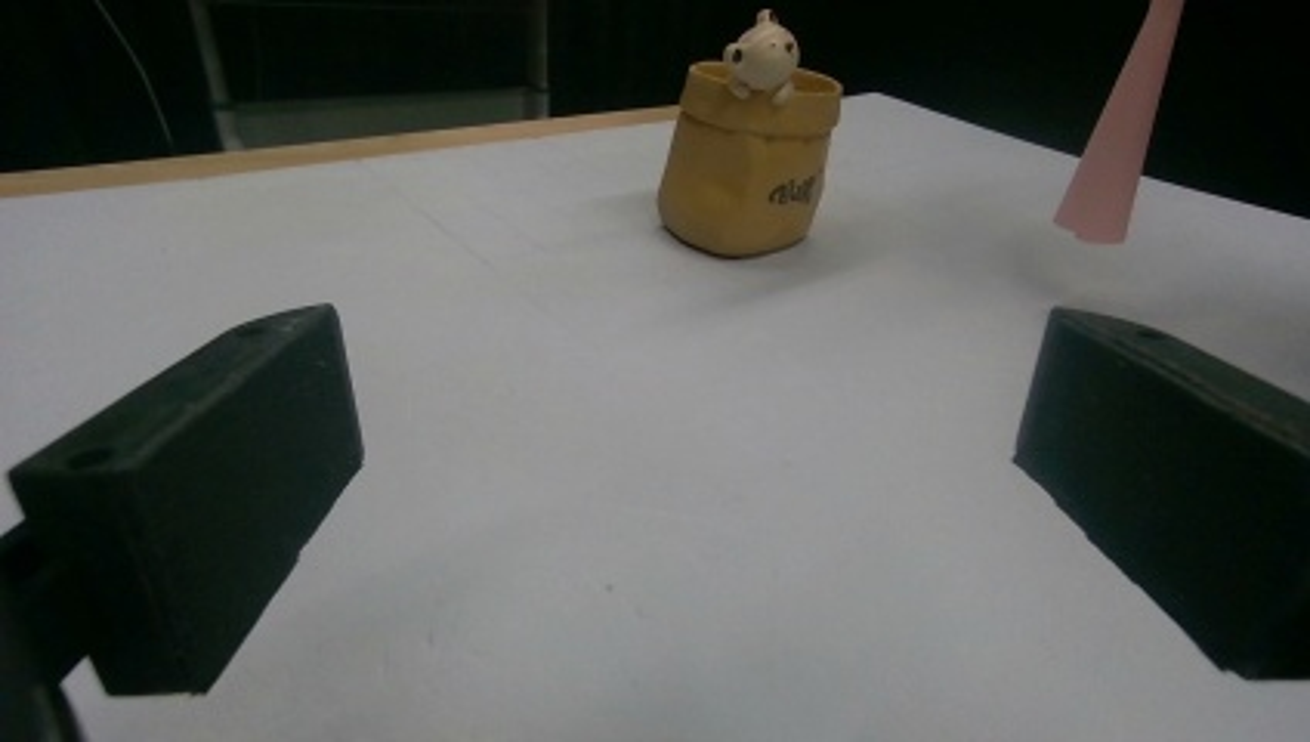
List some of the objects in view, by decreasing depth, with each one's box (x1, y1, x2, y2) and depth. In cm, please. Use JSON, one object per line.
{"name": "yellow bag-shaped pot", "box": [658, 62, 840, 257], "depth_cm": 30.8}
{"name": "pink paper strip", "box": [1054, 0, 1183, 244], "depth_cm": 29.9}
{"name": "white animal figurine", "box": [723, 9, 800, 105], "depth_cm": 27.5}

